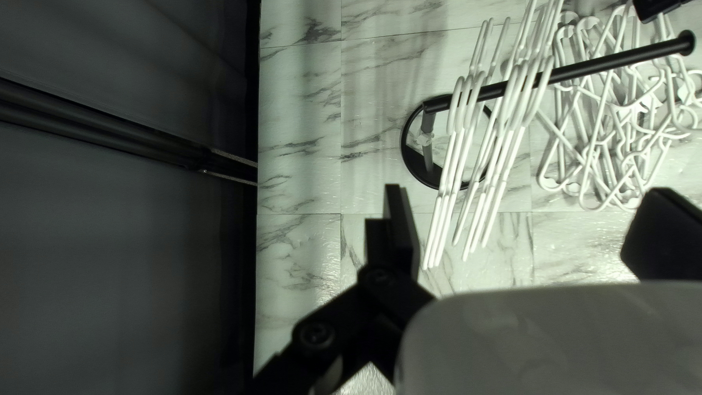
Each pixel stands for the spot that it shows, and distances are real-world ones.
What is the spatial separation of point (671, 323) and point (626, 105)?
25.75 inches

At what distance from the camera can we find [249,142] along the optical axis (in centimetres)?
92.5

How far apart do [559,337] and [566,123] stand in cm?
64.0

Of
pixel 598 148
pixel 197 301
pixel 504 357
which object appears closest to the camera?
pixel 504 357

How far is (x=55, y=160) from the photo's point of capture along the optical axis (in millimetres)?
481

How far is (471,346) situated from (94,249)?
0.583 m

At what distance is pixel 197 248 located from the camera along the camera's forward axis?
74.1 centimetres

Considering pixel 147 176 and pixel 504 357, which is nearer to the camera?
pixel 504 357

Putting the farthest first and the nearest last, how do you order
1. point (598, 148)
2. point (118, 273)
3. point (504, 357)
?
point (598, 148) → point (118, 273) → point (504, 357)

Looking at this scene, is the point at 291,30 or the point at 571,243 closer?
the point at 571,243

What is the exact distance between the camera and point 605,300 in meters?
0.080

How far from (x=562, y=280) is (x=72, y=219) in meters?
0.681

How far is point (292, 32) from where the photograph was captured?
739 millimetres

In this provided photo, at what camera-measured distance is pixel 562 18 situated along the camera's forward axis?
63.0 centimetres

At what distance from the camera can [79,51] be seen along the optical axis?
510mm

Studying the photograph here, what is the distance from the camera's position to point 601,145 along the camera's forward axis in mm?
604

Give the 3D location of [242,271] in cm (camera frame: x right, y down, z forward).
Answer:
(-23.8, 13.8, 87.9)

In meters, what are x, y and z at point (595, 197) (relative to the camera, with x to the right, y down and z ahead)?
(0.367, -0.016, 0.604)

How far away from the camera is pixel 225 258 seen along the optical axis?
82.3cm

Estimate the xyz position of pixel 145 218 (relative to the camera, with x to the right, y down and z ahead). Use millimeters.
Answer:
(-318, 16, 619)

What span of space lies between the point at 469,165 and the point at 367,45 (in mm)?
277

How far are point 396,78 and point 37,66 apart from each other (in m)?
0.498

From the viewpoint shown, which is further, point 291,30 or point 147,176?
point 291,30
